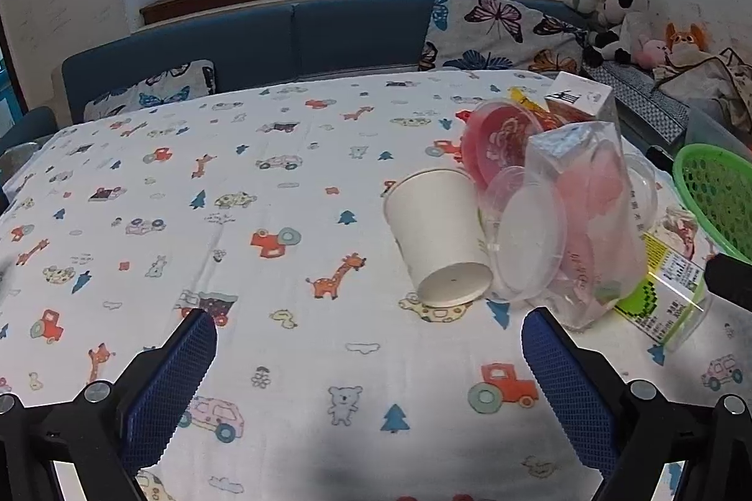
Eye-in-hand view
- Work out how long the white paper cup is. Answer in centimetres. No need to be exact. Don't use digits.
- ten centimetres
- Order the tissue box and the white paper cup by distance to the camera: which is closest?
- the white paper cup
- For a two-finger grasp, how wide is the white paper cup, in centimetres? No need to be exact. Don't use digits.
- six centimetres
